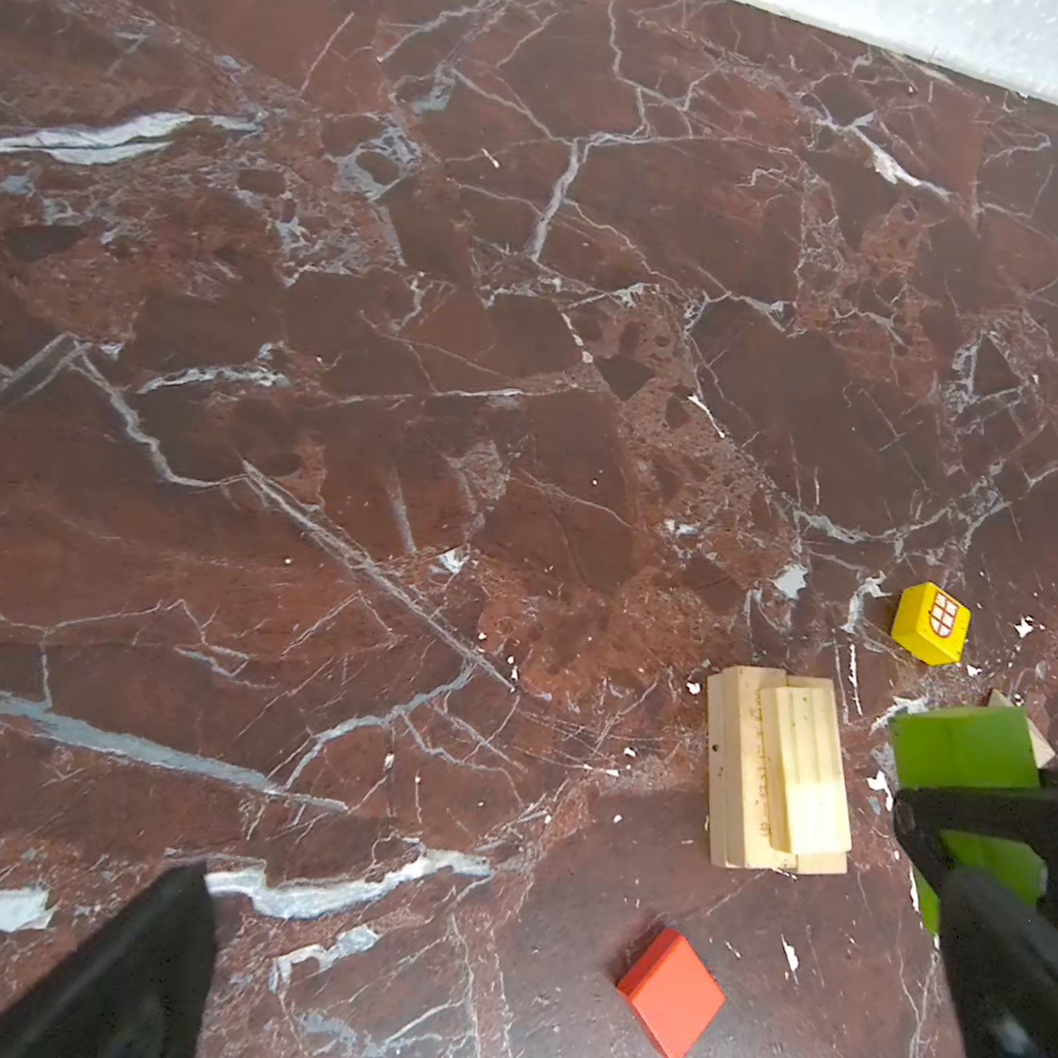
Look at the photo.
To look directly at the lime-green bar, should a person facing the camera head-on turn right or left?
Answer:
left
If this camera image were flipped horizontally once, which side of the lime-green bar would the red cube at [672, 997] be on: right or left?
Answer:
right
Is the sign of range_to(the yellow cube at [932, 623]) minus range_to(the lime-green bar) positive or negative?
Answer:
positive
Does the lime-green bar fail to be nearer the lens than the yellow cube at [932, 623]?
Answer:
no
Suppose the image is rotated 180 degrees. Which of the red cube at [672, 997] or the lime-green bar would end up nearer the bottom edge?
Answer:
the lime-green bar
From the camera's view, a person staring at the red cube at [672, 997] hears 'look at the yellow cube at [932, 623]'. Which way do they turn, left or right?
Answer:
right
